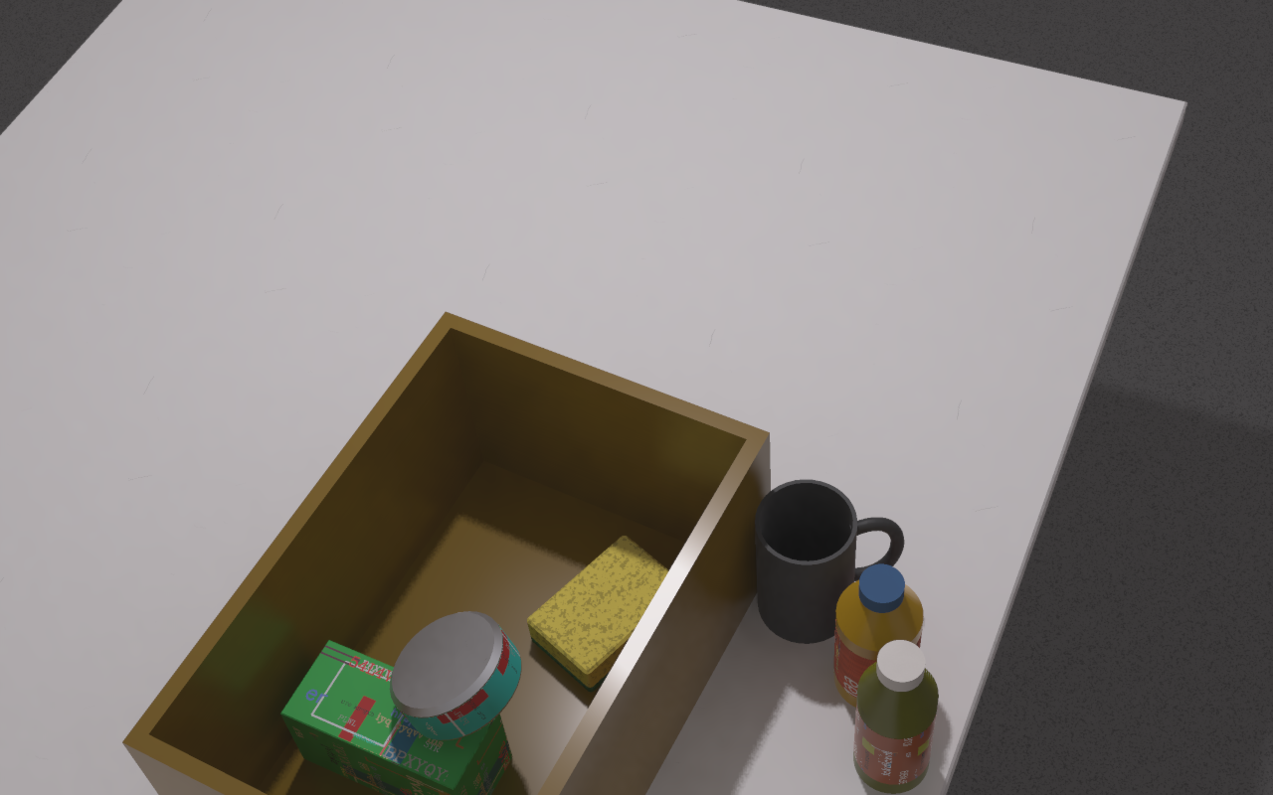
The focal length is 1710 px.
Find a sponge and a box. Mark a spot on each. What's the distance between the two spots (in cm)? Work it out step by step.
Sponge: pixel (598, 612), depth ~ 124.1 cm
Box: pixel (379, 737), depth ~ 114.8 cm
Offset in the image plane ~ 16.2 cm
Depth offset = 124.1 - 114.8 = 9.3 cm
Total distance = sqrt(offset in the image plane**2 + depth offset**2) = sqrt(16.2**2 + 9.3**2) = 18.7 cm
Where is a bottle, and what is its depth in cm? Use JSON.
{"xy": [872, 623], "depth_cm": 113.7}
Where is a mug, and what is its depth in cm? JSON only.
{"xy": [809, 536], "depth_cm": 125.9}
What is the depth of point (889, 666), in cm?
107.8
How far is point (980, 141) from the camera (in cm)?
154.8
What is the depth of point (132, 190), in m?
1.589
